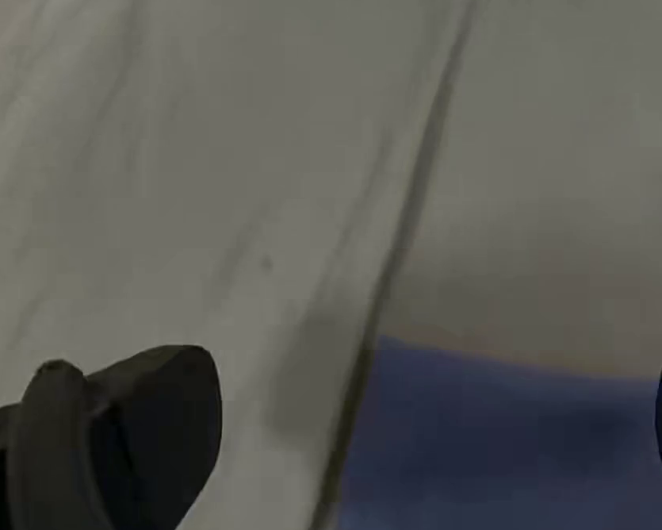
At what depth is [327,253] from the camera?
5.27 inches

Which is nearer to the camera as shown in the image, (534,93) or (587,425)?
(587,425)

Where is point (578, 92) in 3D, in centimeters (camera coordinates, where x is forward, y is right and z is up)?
(13.5, 8.7, 5.9)

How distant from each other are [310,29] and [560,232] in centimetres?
11.8

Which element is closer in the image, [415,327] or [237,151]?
[415,327]

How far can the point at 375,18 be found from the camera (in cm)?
15.4

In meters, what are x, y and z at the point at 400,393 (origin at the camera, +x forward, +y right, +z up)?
(0.121, 0.017, -0.035)

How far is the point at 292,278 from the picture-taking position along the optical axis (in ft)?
0.438

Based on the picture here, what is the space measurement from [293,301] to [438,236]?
46 mm

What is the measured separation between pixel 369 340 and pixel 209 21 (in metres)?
0.139

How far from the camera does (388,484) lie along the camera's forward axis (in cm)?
11.6

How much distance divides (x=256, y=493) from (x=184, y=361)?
5.0cm

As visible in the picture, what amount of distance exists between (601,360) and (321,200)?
9.6cm

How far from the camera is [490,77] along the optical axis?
14.1cm

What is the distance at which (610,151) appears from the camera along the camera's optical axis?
0.419 feet

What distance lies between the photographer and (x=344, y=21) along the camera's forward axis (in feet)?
0.510

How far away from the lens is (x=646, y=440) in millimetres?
106

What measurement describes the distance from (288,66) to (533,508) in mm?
163

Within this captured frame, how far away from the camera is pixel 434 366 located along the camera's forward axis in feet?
0.398

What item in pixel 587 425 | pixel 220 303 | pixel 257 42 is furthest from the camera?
pixel 257 42

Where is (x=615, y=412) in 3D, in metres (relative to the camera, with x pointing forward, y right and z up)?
(0.110, 0.077, -0.047)

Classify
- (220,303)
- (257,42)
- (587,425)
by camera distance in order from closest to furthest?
(587,425) → (220,303) → (257,42)

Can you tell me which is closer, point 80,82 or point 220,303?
point 220,303
